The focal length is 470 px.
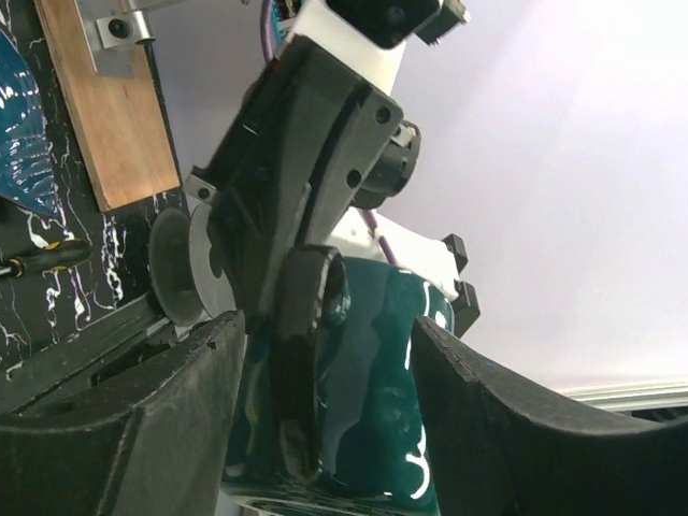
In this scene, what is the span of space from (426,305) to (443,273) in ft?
0.895

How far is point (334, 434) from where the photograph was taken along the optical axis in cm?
14.3

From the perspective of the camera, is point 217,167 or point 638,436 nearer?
point 638,436

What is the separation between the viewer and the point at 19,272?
1.375 ft

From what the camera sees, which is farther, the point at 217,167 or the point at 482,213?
the point at 482,213

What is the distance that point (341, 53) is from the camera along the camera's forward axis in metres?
0.219

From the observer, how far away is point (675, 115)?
732mm

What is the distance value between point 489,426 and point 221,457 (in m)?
0.072

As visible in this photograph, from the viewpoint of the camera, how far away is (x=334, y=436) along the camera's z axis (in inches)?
5.62

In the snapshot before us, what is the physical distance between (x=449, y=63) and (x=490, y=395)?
765 mm

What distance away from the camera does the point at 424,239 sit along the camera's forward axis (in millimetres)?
448

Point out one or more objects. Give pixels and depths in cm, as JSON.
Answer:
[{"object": "cup", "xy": [369, 376], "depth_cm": 15.2}]

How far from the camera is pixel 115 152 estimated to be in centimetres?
60.7

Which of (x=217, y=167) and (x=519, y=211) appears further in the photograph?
(x=519, y=211)

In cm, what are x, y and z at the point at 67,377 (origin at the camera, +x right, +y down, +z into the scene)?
(-29.5, 12.8, 48.3)

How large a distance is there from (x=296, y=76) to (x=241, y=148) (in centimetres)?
4.6

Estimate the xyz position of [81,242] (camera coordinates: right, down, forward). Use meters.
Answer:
(-0.287, -0.017, 0.498)

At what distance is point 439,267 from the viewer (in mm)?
441
